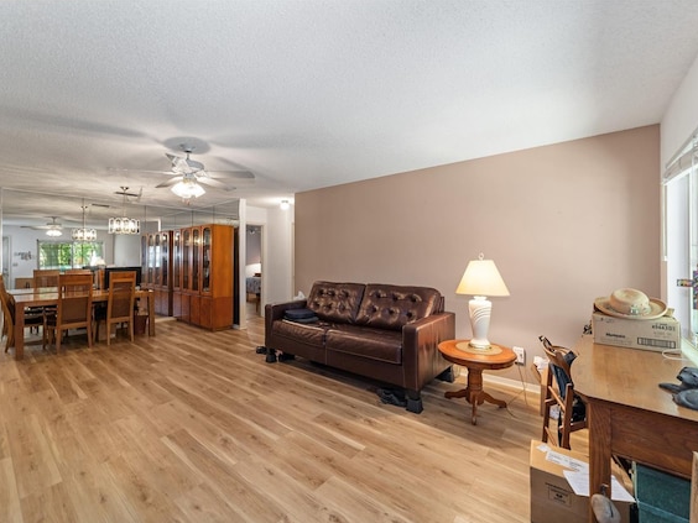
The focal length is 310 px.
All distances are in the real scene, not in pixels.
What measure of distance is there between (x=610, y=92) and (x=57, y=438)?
4447 millimetres

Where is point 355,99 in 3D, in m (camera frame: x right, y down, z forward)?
(0.04, -1.12, 2.14)

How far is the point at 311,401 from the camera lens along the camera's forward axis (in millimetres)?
2746

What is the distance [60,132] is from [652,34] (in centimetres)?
414

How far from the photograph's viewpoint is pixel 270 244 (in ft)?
21.6

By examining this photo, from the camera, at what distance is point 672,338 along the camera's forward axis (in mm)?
1782

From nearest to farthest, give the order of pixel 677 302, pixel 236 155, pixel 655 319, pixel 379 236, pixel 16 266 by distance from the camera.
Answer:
1. pixel 655 319
2. pixel 677 302
3. pixel 236 155
4. pixel 379 236
5. pixel 16 266

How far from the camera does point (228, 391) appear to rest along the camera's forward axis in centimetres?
291

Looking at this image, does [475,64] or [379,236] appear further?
[379,236]

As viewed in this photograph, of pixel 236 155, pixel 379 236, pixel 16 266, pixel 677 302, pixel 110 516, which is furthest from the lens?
pixel 16 266

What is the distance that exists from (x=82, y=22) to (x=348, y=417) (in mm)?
2902

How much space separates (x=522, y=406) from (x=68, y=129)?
4.60 meters

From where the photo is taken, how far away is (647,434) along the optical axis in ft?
3.71

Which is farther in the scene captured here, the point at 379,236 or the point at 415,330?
the point at 379,236

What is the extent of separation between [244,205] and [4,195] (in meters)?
3.63

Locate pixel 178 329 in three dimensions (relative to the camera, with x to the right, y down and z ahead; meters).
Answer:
(-3.08, 1.23, 5.41)

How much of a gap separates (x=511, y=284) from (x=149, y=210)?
6980mm

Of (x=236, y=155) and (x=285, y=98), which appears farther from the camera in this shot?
(x=236, y=155)

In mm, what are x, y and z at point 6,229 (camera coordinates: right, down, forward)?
(-5717, -538, 4871)

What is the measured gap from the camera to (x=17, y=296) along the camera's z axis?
424 cm

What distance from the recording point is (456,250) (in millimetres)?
3530

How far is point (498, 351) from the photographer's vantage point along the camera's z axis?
2.56m

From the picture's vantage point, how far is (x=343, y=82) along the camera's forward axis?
192 cm
